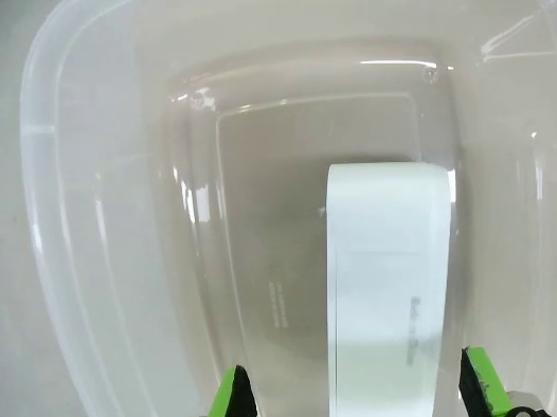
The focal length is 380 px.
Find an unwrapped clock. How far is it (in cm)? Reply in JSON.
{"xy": [388, 319], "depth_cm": 14.9}
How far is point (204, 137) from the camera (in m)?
0.20
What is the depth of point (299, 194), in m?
0.21
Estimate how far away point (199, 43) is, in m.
0.17
